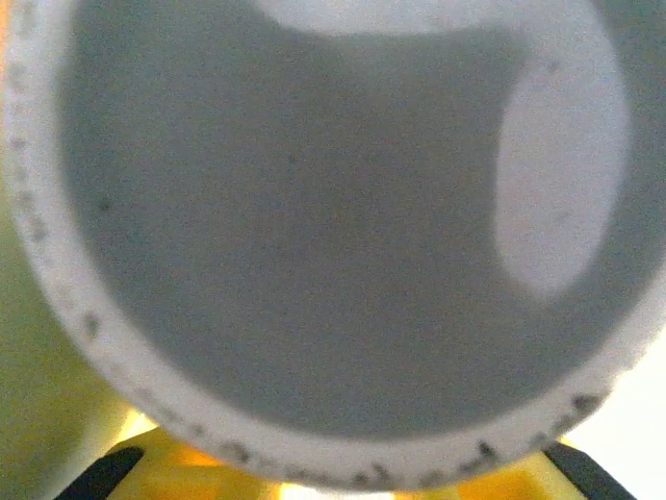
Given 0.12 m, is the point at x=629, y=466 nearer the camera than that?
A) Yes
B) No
B
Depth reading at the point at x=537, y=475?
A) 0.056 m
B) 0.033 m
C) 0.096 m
A
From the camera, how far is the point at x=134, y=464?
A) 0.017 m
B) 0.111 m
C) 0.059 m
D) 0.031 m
C
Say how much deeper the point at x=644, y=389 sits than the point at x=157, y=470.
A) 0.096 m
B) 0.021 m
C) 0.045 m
A
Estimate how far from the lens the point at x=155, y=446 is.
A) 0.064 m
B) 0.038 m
A
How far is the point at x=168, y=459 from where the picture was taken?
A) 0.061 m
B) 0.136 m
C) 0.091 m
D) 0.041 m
A
